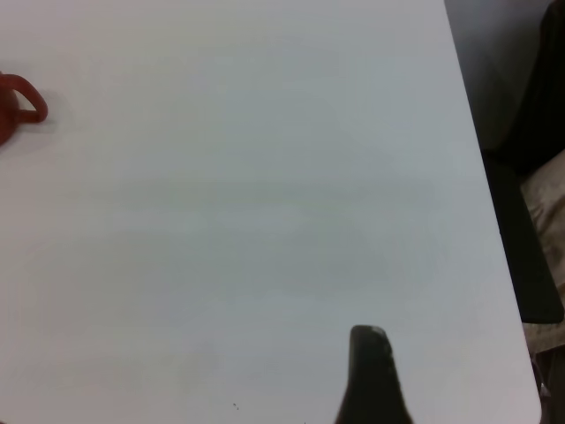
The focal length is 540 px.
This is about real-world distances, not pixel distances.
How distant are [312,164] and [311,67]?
135 millimetres

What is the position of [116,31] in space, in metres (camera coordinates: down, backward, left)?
(-0.220, -0.642, 0.191)

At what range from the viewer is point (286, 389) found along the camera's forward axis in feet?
1.470

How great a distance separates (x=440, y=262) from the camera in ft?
1.667

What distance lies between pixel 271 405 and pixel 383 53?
0.420 m

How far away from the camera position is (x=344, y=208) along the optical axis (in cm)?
53.4

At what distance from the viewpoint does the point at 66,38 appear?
634 mm

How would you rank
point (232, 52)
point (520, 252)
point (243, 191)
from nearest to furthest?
point (243, 191) → point (232, 52) → point (520, 252)

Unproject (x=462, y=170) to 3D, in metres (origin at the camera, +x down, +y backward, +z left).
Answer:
(-0.048, -0.560, -0.191)

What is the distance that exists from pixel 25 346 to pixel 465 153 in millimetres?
462

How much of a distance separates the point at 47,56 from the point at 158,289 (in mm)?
322

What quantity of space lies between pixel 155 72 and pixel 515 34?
2.177ft

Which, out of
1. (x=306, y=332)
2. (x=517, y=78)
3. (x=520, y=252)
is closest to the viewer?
(x=306, y=332)

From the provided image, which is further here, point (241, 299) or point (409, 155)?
point (409, 155)

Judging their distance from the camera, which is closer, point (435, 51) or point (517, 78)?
point (435, 51)

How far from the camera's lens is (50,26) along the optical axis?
0.643 metres

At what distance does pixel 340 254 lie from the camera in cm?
50.9

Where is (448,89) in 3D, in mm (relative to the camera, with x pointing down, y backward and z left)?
(-144, -613, -194)

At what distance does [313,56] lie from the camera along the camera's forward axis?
0.632m

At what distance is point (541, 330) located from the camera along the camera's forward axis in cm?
75.8

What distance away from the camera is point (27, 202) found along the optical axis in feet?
1.728

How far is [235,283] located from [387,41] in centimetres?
35.6

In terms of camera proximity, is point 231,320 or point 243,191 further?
point 243,191
